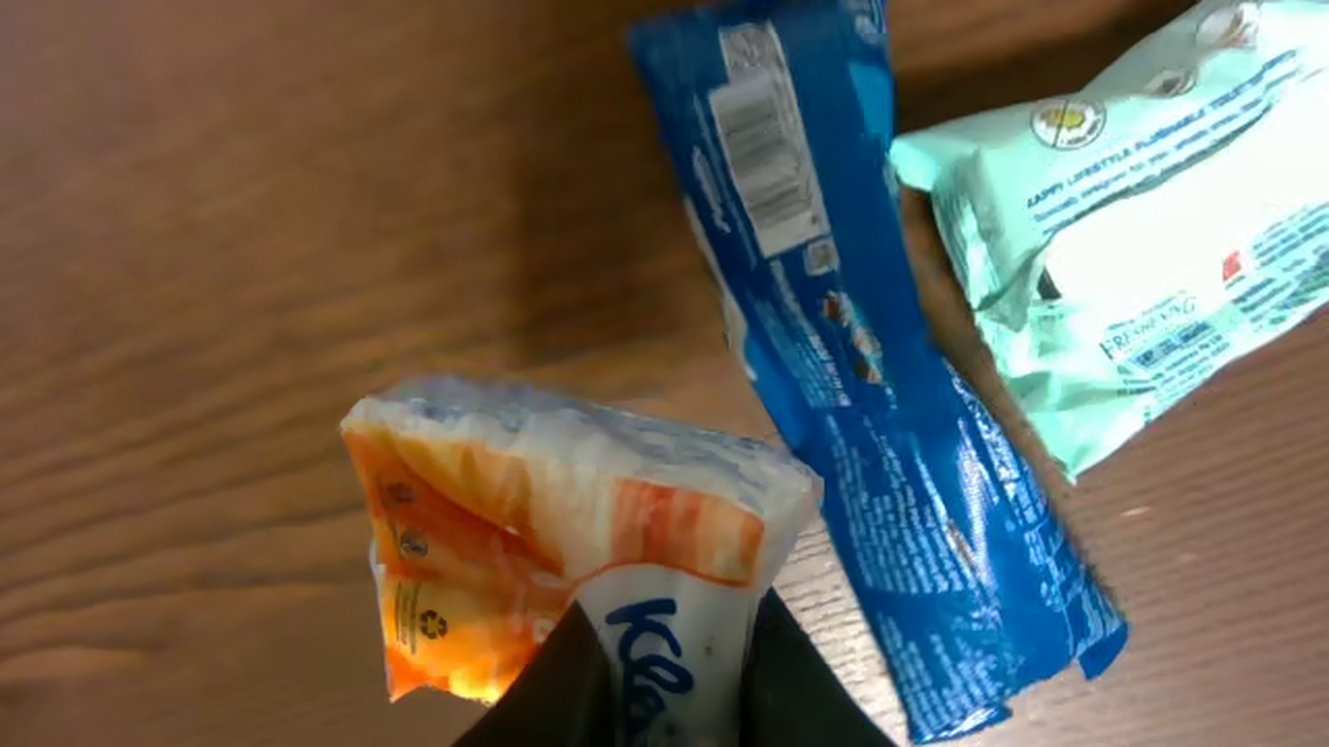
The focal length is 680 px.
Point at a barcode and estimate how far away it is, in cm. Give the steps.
Location: (763, 144)
Edges: (742, 80), (796, 244)
Size in the image = √((796 − 742)² + (244 − 80)²) = 173 px
Actual size ≈ 3.6 cm
Depth = focal length × actual size ÷ size in the image = 680 × 3.6 ÷ 173 = 14.2 cm
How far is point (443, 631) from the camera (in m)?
0.11
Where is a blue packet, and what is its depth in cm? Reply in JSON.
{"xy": [989, 611], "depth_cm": 14.3}
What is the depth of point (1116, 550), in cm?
17.0
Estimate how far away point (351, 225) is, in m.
0.18
